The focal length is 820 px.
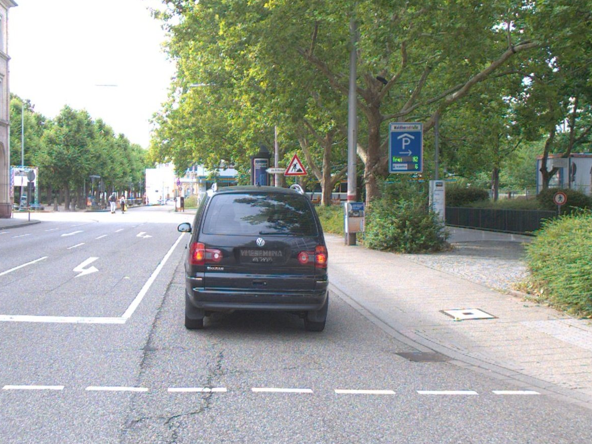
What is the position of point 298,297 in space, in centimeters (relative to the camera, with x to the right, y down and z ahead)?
(2, 79, 907)

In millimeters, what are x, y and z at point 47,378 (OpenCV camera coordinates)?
(-2222, 1338, 7201)

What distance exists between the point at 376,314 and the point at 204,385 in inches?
205

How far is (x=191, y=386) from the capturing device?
23.6 ft

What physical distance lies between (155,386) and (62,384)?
2.67ft

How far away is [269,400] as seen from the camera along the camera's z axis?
671 cm

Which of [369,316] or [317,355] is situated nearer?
[317,355]

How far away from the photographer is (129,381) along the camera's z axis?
7172 millimetres

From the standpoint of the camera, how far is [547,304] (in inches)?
483

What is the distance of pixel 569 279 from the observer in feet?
36.4

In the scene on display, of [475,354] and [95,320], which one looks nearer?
[475,354]

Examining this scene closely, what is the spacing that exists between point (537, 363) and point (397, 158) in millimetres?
18849

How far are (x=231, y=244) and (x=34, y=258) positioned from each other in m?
12.0

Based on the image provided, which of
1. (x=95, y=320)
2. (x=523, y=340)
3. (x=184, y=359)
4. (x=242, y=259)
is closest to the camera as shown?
(x=184, y=359)

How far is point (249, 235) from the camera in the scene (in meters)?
9.08

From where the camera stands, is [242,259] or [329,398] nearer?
[329,398]

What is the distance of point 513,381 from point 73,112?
244 feet

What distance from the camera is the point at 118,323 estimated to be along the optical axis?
411 inches

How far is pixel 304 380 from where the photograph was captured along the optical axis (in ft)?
24.5

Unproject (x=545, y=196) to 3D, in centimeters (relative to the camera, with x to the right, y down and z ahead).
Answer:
(925, -92, 3112)

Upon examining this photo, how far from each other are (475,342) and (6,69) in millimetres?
48558

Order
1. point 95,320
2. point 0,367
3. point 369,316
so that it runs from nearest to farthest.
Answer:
point 0,367, point 95,320, point 369,316

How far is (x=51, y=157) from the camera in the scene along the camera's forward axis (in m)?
75.0
